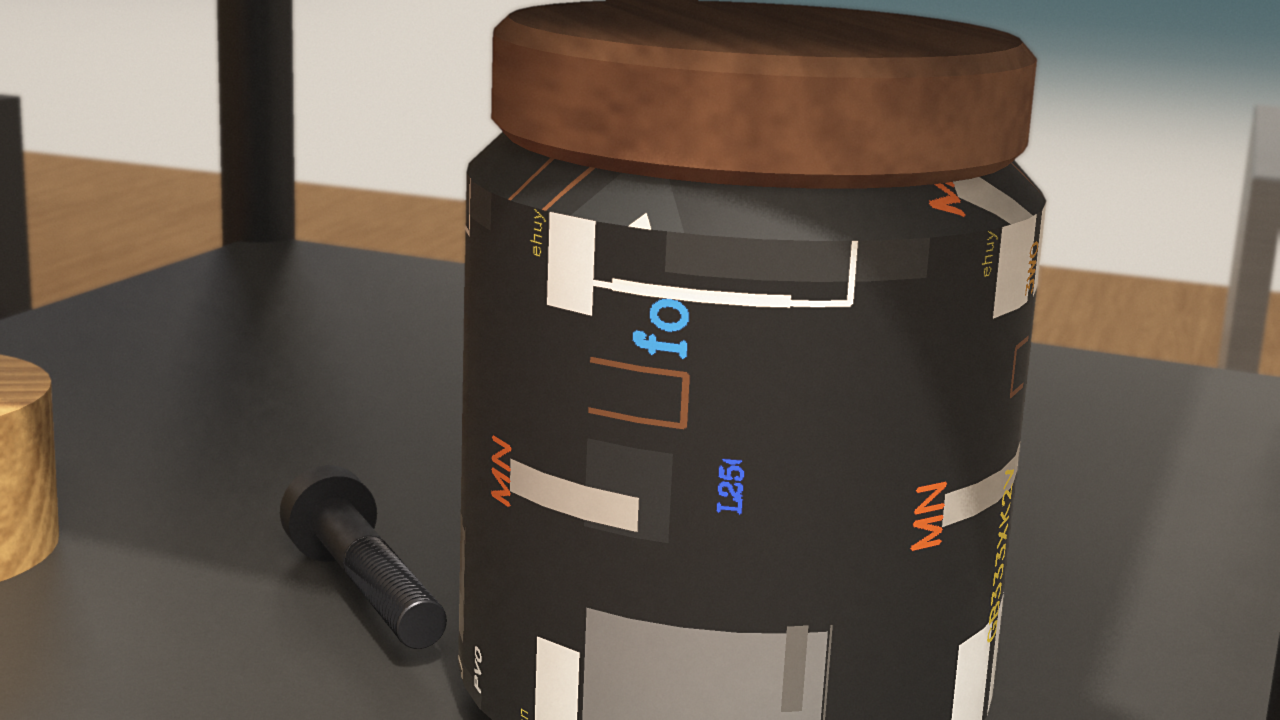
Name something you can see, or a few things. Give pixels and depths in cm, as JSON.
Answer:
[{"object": "jar", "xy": [744, 362], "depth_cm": 20.5}]

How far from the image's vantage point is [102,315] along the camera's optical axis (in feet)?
1.441

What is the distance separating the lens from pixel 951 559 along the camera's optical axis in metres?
0.222

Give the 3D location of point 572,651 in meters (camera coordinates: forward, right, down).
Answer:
(0.222, -0.008, 0.036)

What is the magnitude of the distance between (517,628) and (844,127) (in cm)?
7.7

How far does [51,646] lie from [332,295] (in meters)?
0.211

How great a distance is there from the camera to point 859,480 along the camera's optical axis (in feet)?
0.691

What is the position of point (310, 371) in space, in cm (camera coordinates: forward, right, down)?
(40.2, -7.4, 0.3)

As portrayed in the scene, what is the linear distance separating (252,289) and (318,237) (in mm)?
4427

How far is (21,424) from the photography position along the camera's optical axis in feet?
0.933

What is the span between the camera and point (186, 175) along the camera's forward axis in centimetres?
556.2

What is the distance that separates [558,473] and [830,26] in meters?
0.069

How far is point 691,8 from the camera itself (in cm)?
24.9

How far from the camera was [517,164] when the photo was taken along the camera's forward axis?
0.220 meters

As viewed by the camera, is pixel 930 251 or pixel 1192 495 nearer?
pixel 930 251

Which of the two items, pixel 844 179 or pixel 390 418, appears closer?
pixel 844 179

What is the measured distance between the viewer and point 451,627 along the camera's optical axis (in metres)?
0.277

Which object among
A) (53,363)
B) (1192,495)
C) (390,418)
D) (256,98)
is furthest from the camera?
(256,98)
